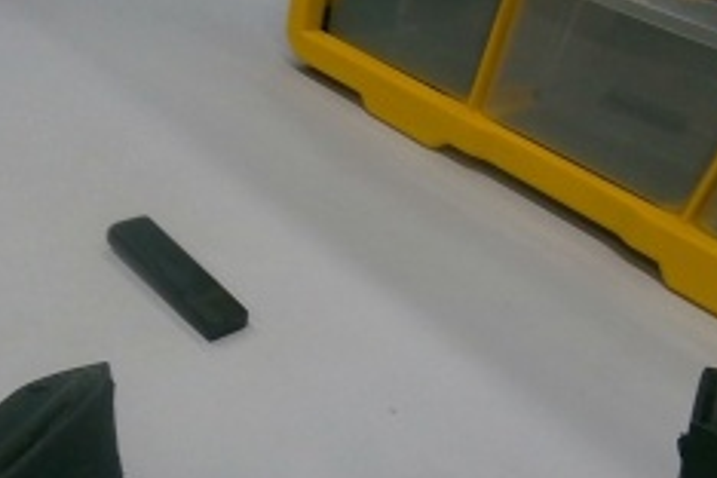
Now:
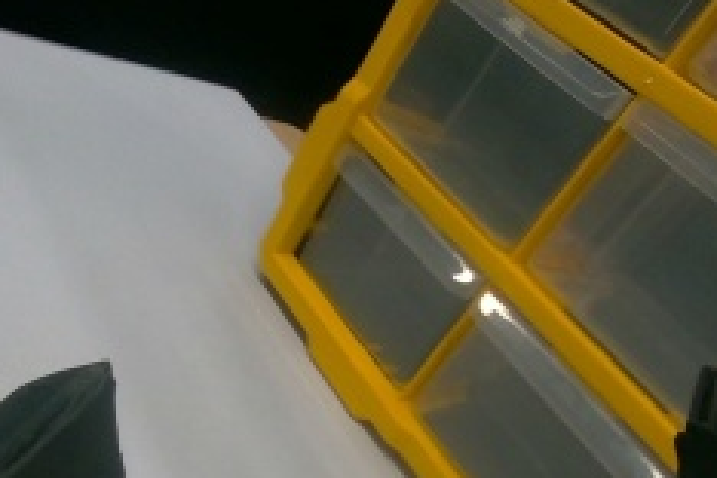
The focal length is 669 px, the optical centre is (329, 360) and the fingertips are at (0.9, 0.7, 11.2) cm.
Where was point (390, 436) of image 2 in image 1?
[473, 144]
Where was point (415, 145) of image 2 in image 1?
out of view
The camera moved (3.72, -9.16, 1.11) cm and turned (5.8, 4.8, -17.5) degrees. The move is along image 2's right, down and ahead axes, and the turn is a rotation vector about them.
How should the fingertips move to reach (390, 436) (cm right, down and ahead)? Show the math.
Same point in image 1: (473, 144)
Lens distortion: small
Corrected for the turn = (473, 144) rotated by (-5.8, -4.8, 17.5) degrees = (459, 261)
Shift in y = 261 - 436 = -175 px
Pixels from centre = 261 - 360 = -99 px
Depth = (focal length · move down - pixels from centre · move ahead) / shift = (669 · (-9.16) - (-99) · 1.11) / (-175) = (-6128.04 - (-109.89)) / (-175) = -6018.15 / (-175) = 34.4 cm
Right of the camera = (x - centre x) · depth / focal length = (390 - 329) · 34.4 / 669 = 3.1 cm
Down from the camera = (y - centre y) · depth / focal length = (436 - 360) · 34.4 / 669 = 3.9 cm
Offset = (right, down, depth) - fingertips = (3.1, 3.9, 34.4) - (0.9, 0.7, 11.2) = (2.2, 3.2, 23.2) cm
Would closing now pinch that exact spot? no
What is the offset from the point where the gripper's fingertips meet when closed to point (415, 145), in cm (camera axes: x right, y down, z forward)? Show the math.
Same point in image 1: out of view, so can't triangulate
Depth by eye ≈ 33.6 cm
Right of the camera = (x - centre x) · depth / focal length = (415 - 329) · 33.6 / 669 = 4.3 cm
Down from the camera = (y - centre y) · depth / focal length = (145 - 360) · 33.6 / 669 = -10.8 cm
Offset = (right, down, depth) - fingertips = (4.3, -10.8, 33.6) - (0.9, 0.7, 11.2) = (3.4, -11.5, 22.4) cm
Would closing now pinch that exact spot? no
